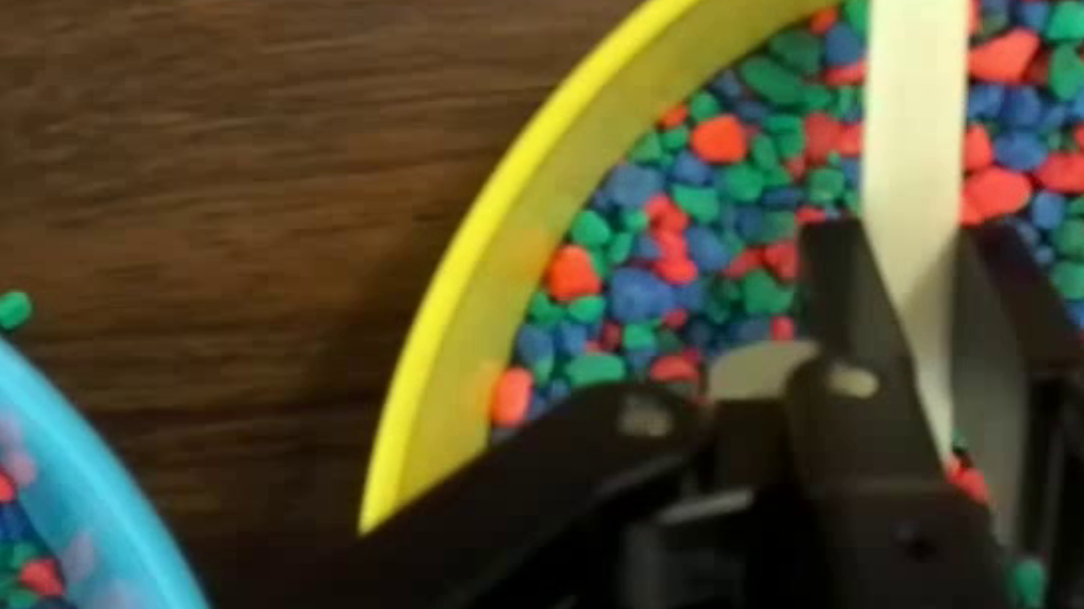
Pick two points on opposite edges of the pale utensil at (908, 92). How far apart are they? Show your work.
Physical size ≈ 1.2 cm
Endpoints: (863, 91), (967, 95)
Size in pixels = sqrt((967 - 863)^2 + (95 - 91)^2) = 104 px
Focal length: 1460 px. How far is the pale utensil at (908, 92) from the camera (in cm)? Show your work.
Distance from the camera = focal length * physical size / size in pixels = 1460 * 1.2 / 104 = 16.8 cm
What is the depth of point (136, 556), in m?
0.149
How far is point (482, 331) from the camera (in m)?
0.169
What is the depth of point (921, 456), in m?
0.110
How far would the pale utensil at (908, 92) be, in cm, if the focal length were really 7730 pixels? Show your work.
Distance from the camera = focal length * physical size / size in pixels = 7730 * 1.2 / 104 = 89.2 cm
